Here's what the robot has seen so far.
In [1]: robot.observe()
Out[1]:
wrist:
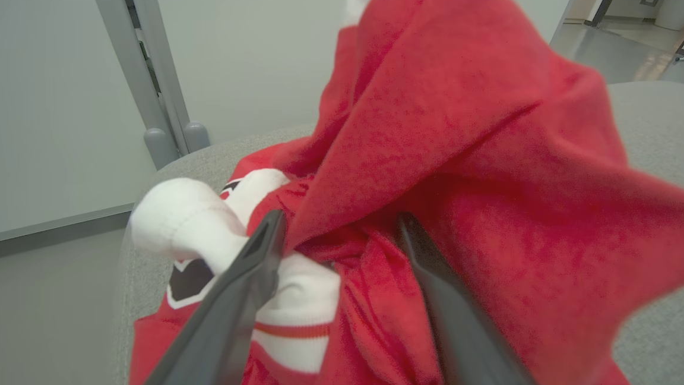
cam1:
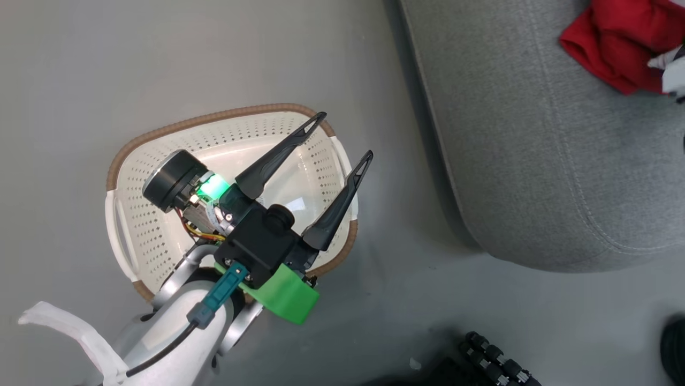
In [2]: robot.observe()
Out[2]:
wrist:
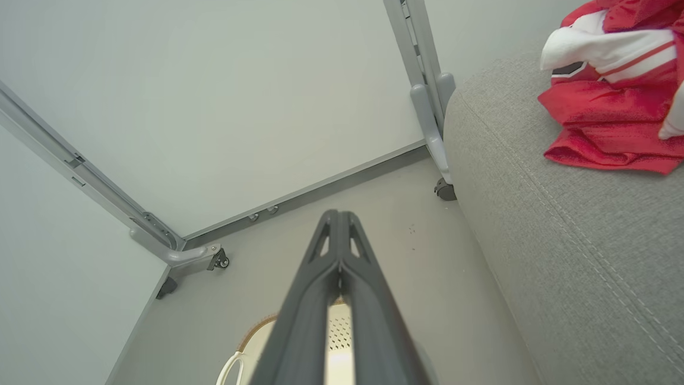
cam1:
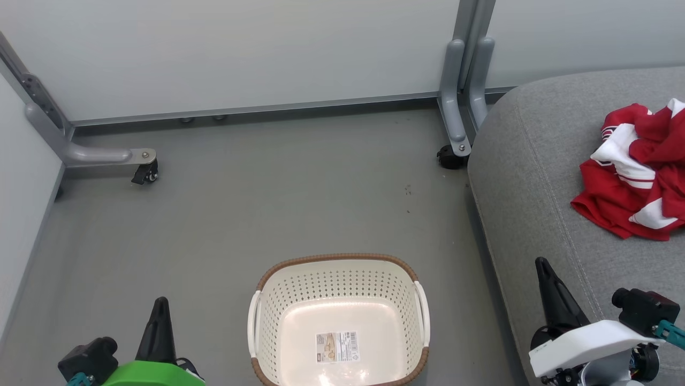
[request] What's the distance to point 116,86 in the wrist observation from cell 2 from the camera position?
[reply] 71.1 cm
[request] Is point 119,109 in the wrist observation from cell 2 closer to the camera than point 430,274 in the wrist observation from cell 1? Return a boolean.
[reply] false
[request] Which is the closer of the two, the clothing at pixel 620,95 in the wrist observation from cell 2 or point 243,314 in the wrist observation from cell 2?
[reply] the clothing at pixel 620,95 in the wrist observation from cell 2
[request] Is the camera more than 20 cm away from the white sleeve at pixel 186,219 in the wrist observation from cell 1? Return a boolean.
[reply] false
